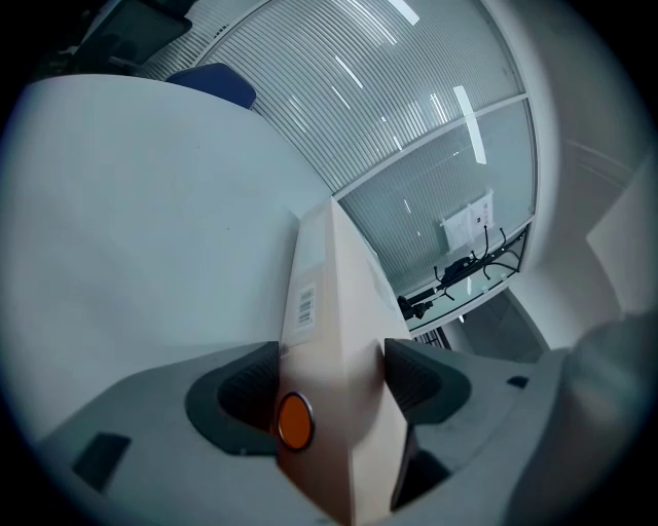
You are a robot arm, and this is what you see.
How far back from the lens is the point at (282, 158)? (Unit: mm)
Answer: 380mm.
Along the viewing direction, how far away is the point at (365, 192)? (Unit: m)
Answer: Estimated at 0.802m.
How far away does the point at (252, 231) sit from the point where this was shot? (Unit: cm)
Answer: 15.5cm.
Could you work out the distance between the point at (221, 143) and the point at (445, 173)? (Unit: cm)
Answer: roughly 105.5cm
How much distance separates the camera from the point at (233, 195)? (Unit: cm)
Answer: 15.5cm.
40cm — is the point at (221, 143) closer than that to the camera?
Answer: yep
